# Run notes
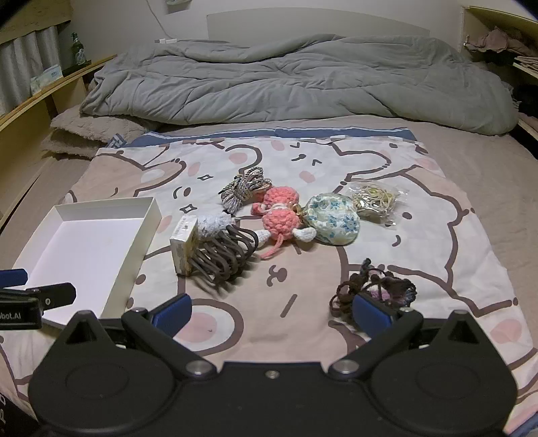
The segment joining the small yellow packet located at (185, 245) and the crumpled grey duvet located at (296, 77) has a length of 75 centimetres.
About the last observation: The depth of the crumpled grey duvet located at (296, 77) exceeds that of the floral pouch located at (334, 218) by 38 centimetres.
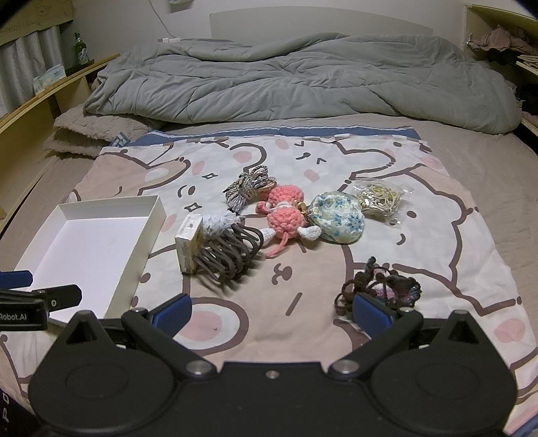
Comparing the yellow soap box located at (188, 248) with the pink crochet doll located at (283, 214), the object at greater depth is the pink crochet doll.
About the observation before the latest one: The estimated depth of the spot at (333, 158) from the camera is 55 centimetres.
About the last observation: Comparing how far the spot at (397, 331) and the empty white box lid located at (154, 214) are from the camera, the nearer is the spot at (397, 331).
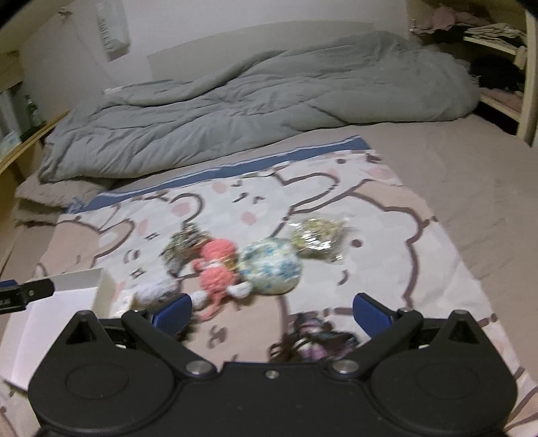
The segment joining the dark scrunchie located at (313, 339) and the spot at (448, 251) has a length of 27 centimetres.
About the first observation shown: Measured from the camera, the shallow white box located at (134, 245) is 35 centimetres away.
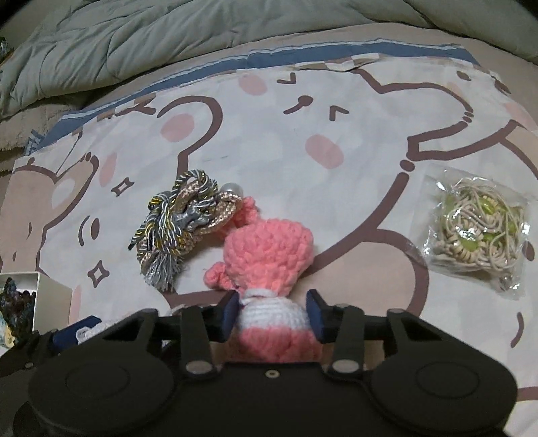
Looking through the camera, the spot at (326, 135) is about 23 centimetres away.
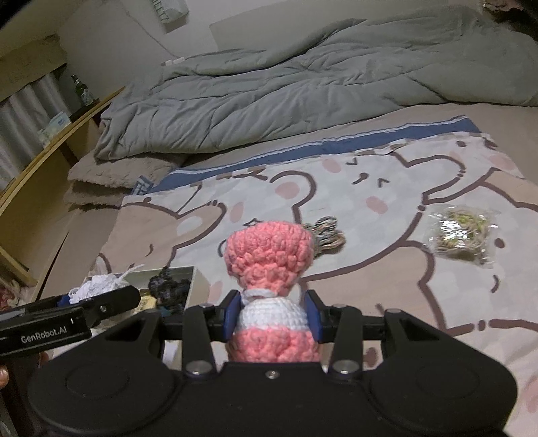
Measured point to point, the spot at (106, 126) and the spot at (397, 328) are 85 centimetres apart.
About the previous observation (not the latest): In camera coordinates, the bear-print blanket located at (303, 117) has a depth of 24 centimetres.
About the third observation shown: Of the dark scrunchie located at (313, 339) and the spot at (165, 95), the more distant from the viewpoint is the spot at (165, 95).
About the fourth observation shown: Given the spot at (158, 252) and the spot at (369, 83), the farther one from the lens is the spot at (369, 83).
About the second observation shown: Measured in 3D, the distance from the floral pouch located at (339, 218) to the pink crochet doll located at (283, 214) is 9 centimetres.
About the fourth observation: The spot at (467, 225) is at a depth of 14 centimetres.
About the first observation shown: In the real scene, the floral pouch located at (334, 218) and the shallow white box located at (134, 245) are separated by 32 centimetres, point to point.
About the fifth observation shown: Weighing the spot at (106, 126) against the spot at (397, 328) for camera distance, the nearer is the spot at (397, 328).
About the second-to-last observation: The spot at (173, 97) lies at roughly 28 centimetres from the camera.
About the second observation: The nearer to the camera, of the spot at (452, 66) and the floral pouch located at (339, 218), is the floral pouch located at (339, 218).
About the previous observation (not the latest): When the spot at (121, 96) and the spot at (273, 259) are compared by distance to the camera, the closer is the spot at (273, 259).
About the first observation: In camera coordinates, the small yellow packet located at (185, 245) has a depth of 31 centimetres.
